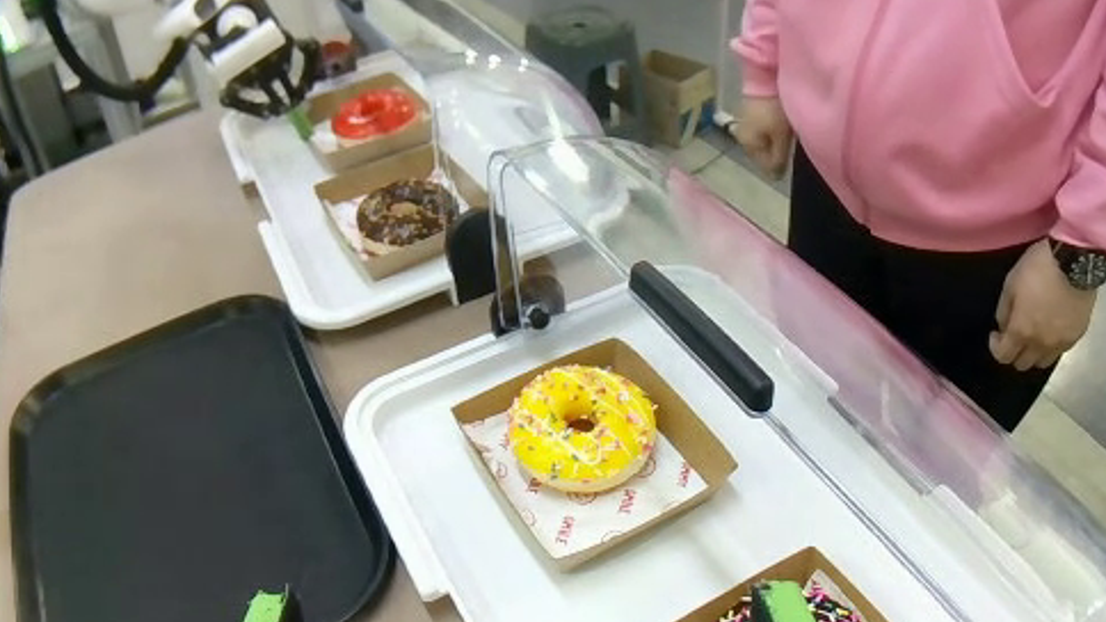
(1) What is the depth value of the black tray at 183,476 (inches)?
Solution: 21.5 in, roughly.
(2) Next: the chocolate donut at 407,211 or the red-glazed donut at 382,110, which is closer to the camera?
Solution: It looks like the chocolate donut is nearer.
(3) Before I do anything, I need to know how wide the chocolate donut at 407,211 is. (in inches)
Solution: About 3.6 in.
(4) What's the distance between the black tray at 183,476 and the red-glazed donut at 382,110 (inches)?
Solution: Straight line: 18.4 in.
